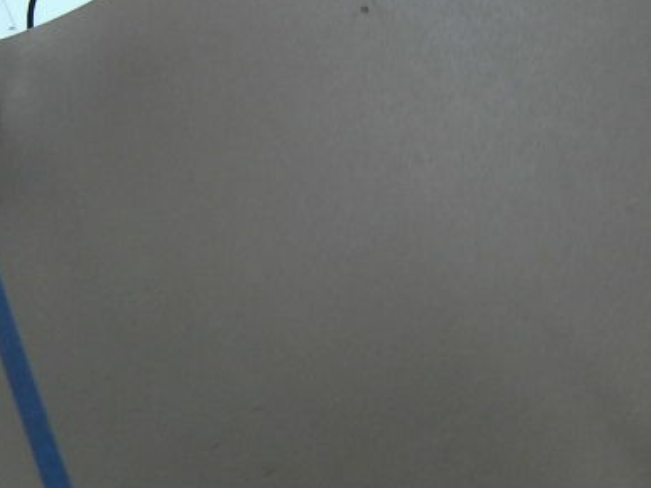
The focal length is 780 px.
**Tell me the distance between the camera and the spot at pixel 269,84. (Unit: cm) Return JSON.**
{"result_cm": 30.9}

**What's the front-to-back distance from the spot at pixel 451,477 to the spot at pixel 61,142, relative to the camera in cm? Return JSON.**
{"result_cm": 6.9}

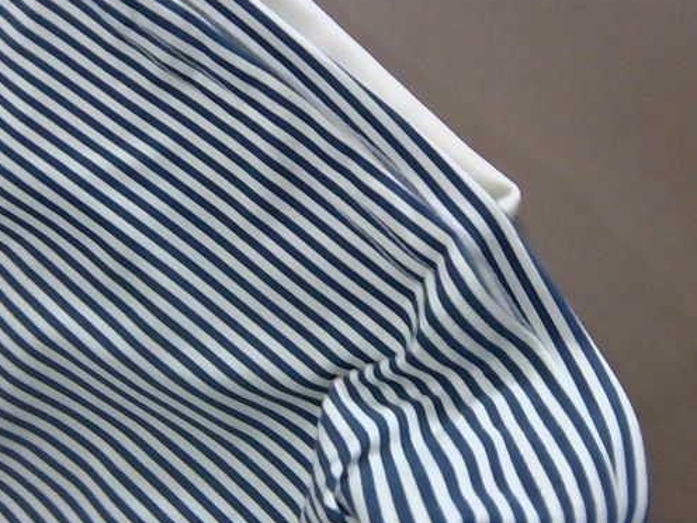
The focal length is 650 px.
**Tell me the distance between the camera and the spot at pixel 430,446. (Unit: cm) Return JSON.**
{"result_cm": 20.0}

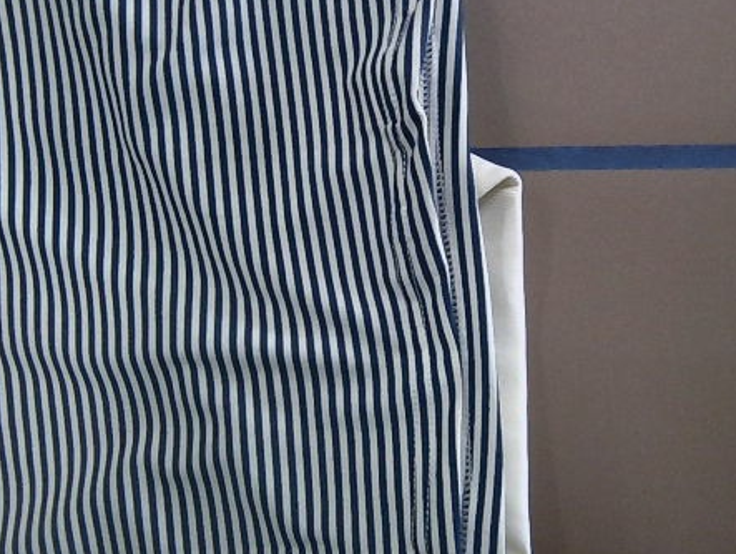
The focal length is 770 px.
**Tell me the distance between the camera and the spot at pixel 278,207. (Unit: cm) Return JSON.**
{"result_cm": 31.7}

